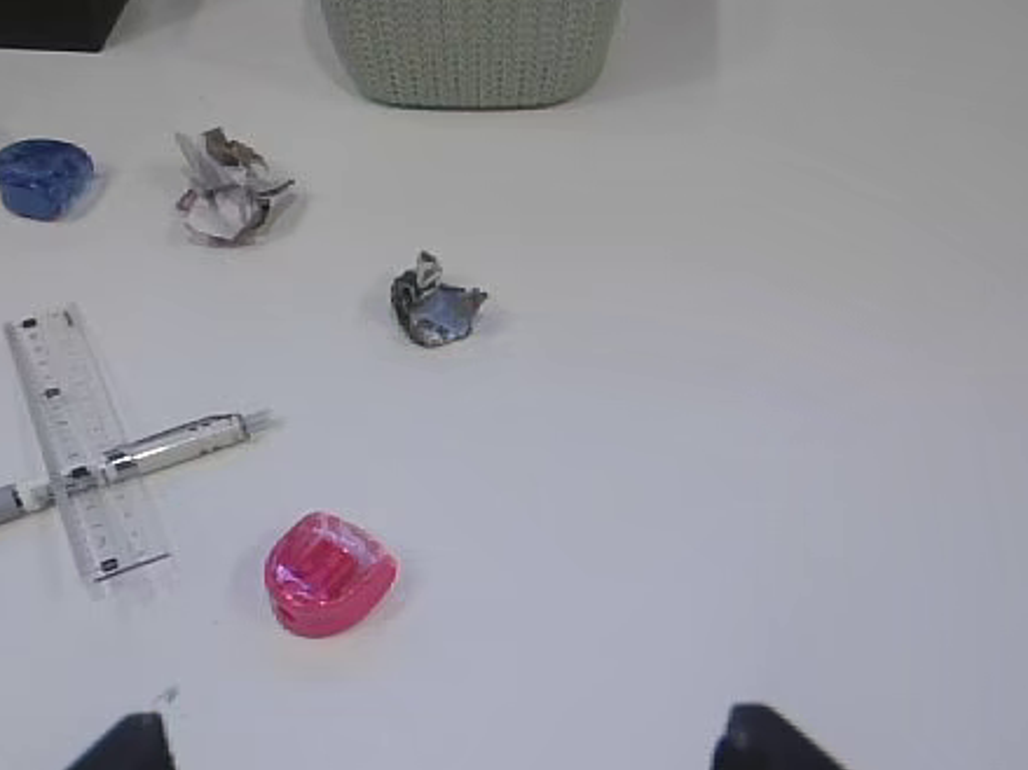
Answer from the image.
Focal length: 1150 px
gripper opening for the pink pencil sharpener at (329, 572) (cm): 4.3
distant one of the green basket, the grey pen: green basket
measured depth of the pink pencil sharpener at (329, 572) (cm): 37.6
